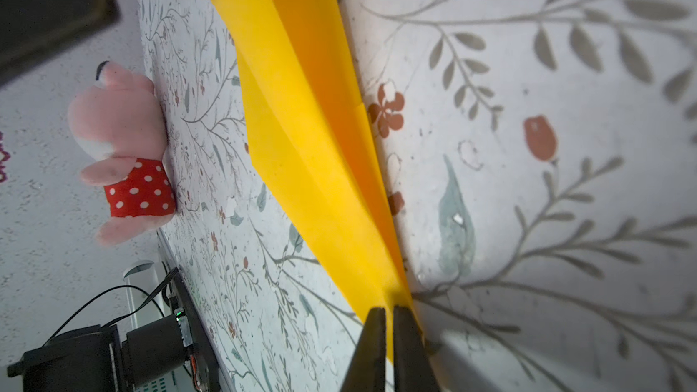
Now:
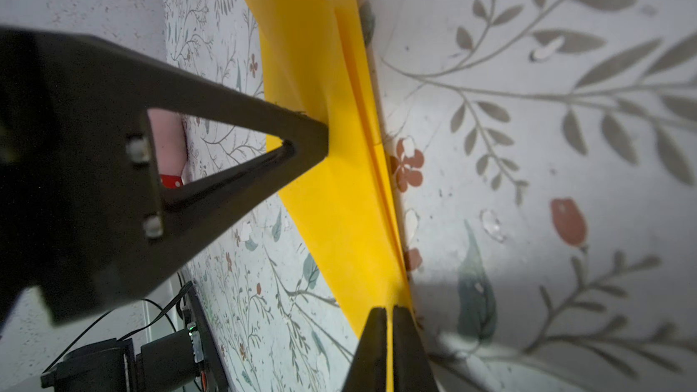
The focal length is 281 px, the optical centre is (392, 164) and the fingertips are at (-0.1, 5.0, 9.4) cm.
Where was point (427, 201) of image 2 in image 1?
[408, 143]
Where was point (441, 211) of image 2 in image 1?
[421, 150]
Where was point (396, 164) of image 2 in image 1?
[377, 111]
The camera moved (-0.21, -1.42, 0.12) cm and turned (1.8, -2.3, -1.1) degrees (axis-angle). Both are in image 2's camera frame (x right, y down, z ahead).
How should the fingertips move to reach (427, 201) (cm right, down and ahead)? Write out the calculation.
Same point in image 1: (408, 143)
Lens distortion: small
Without the rotation = (408, 143) rotated by (-1.8, 2.3, 1.1) degrees = (420, 152)
Parallax in y = 152 - 201 = -49 px
Pixels from centre = 152 - 164 = -12 px
Depth = (focal length * move down - pixels from centre * move ahead) / parallax = (281 * (-1.42) - (-12) * 0.12) / (-49) = (-399.02 - (-1.44)) / (-49) = -397.58 / (-49) = 8.1 cm
Right of the camera = (x - centre x) * depth / focal length = (427 - 392) * 8.1 / 281 = 1.0 cm
Down from the camera = (y - centre y) * depth / focal length = (201 - 164) * 8.1 / 281 = 1.1 cm
From the fingertips = (right, down, depth) - fingertips = (1.0, 1.1, 8.1) - (-0.1, 5.0, 9.4) = (1.1, -3.9, -1.3) cm
Between the fingers? no
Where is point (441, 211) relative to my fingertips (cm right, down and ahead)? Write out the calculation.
Same point in image 1: (421, 150)
Lens distortion: small, but non-square pixels can throw off triangulation
Depth ≈ 8.3 cm
Right of the camera = (x - centre x) * depth / focal length = (441 - 392) * 8.3 / 281 = 1.4 cm
Down from the camera = (y - centre y) * depth / focal length = (211 - 164) * 8.3 / 281 = 1.4 cm
From the fingertips = (right, down, depth) - fingertips = (1.4, 1.4, 8.3) - (-0.1, 5.0, 9.4) = (1.5, -3.6, -1.1) cm
Between the fingers? no
